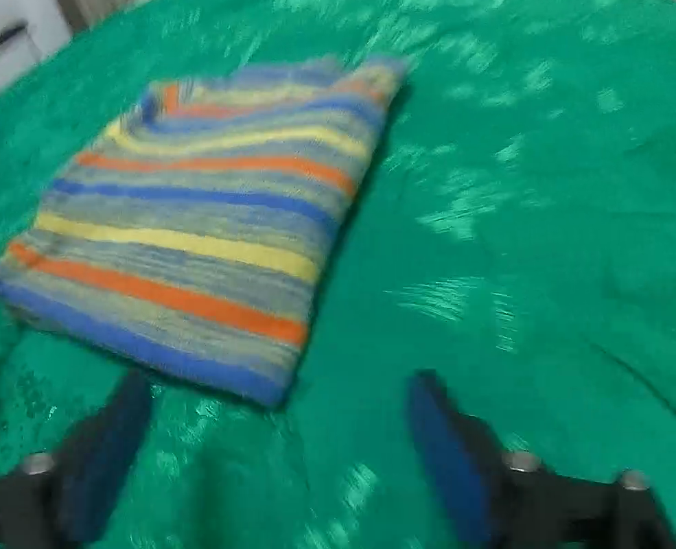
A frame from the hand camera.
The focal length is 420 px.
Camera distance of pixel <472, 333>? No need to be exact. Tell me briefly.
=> 16 cm from the camera.
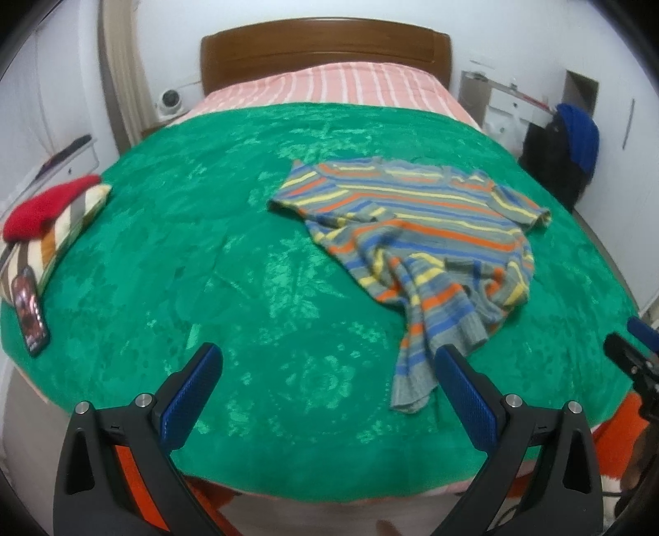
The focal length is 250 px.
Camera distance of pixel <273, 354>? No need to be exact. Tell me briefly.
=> 22 cm from the camera.
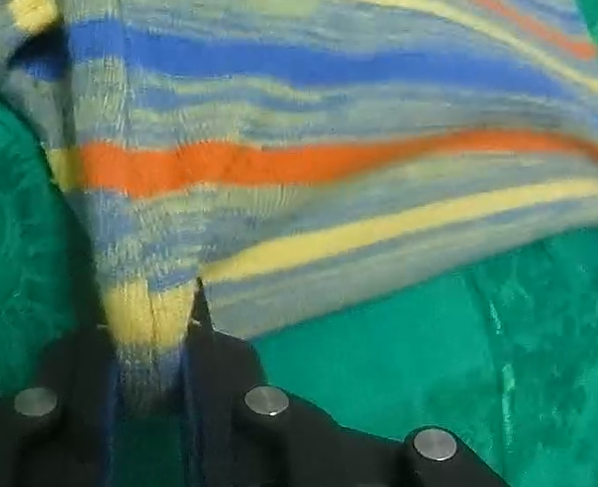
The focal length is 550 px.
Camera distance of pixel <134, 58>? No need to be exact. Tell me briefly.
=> 10 cm from the camera.
